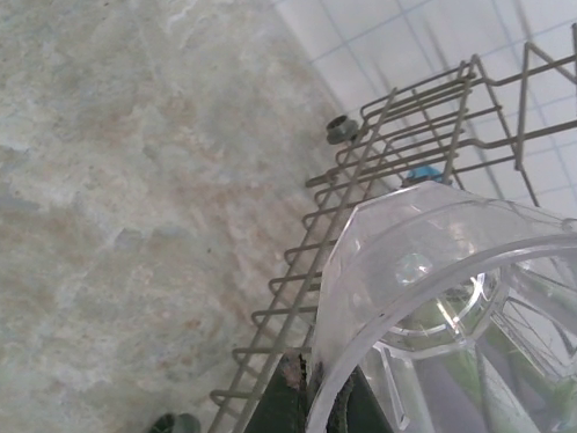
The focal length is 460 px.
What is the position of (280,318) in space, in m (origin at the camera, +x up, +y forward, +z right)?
(-0.086, 0.382, -0.006)

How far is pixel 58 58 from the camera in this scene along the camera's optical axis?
0.927 feet

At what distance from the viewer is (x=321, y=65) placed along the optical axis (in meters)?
0.530

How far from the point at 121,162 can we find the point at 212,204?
77 millimetres

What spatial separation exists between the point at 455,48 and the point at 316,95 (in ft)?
0.504

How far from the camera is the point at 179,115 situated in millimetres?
346

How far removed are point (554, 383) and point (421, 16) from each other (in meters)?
0.417

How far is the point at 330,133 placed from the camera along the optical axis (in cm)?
48.0

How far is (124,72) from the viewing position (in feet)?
1.038

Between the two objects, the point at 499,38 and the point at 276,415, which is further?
the point at 499,38

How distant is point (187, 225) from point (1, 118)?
128 millimetres

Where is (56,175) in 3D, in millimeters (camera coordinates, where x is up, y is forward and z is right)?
(24, 267, -134)

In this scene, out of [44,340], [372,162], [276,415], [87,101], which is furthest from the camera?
[372,162]

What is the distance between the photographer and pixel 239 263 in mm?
360

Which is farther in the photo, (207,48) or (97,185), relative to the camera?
(207,48)

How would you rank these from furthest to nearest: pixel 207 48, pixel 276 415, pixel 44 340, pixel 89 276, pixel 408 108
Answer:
pixel 408 108
pixel 207 48
pixel 89 276
pixel 44 340
pixel 276 415

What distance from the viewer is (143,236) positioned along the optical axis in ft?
0.987

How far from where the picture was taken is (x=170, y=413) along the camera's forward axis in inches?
10.69

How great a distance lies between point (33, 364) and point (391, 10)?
0.433 meters

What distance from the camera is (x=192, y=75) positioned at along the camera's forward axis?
364 millimetres

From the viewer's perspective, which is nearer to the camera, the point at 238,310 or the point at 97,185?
the point at 97,185

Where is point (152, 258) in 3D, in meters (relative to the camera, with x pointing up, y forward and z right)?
(-0.028, 0.303, -0.089)

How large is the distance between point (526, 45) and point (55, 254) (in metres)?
0.452
